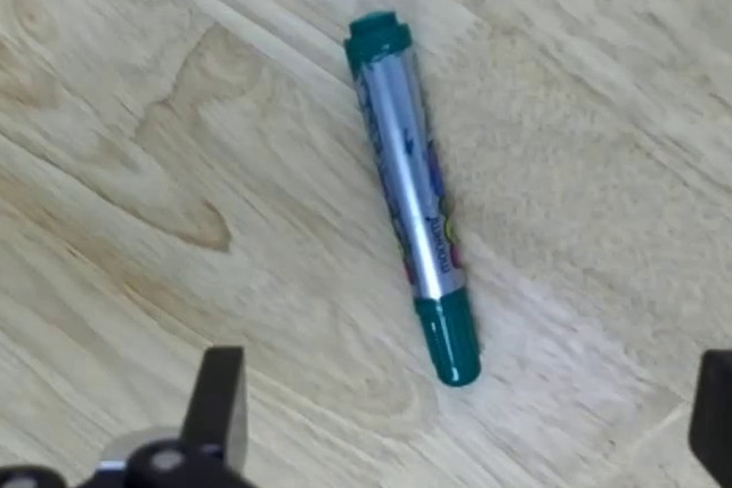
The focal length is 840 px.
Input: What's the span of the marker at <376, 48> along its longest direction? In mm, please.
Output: 118 mm
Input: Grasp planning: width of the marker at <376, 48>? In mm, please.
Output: 17 mm
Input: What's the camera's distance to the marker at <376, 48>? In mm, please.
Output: 235 mm
